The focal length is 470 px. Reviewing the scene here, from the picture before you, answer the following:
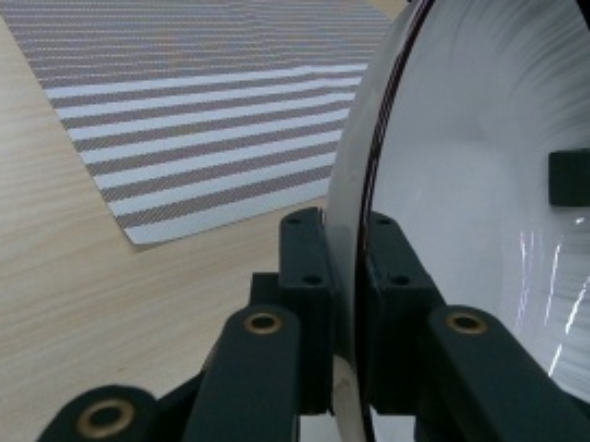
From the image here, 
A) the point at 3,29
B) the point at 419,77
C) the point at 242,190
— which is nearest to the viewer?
the point at 419,77

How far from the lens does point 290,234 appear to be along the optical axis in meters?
0.099

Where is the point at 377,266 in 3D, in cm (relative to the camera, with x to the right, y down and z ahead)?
(1.5, 0.8, 8.4)

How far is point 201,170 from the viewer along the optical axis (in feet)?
0.991

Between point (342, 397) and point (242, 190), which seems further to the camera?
point (242, 190)

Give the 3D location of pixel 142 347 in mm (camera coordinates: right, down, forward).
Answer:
(-67, 56, 209)

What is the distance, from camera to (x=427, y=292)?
77 mm

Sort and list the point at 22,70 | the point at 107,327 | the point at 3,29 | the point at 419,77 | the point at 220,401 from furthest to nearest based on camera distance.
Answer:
the point at 3,29 > the point at 22,70 > the point at 107,327 > the point at 419,77 > the point at 220,401

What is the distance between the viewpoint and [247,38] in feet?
1.493

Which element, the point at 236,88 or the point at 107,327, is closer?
the point at 107,327

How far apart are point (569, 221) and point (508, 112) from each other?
0.193 ft

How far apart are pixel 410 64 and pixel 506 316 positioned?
0.380ft

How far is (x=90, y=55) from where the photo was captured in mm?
358

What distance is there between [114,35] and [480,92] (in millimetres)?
328

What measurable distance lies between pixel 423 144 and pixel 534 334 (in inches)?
3.93

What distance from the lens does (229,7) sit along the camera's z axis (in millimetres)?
497

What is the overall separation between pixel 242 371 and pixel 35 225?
0.217 metres

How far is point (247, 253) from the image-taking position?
0.265 meters

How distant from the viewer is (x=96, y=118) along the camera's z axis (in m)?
0.309

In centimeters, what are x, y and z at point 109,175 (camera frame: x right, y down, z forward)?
(-10.8, -2.7, 27.6)

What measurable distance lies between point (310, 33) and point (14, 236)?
380 mm

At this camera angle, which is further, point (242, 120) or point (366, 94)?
point (242, 120)

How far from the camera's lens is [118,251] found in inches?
9.49
